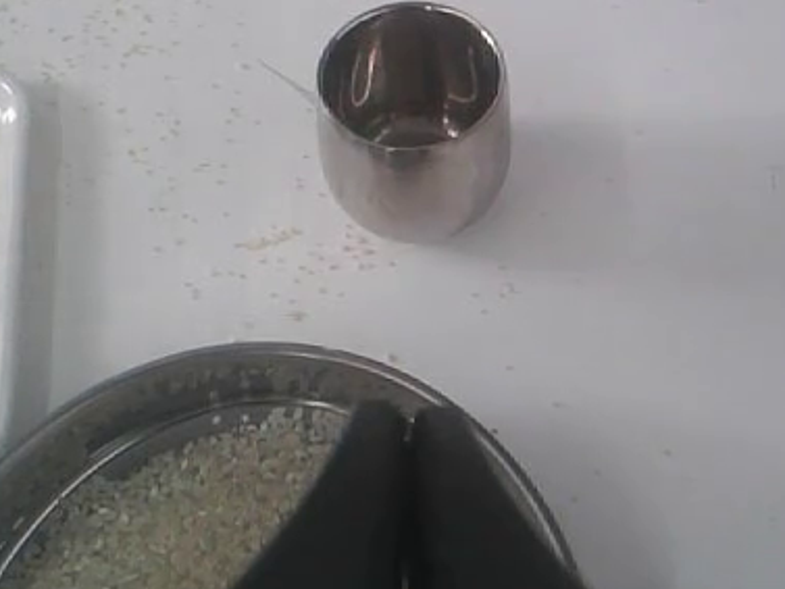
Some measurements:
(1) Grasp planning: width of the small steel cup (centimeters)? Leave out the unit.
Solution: 6.7
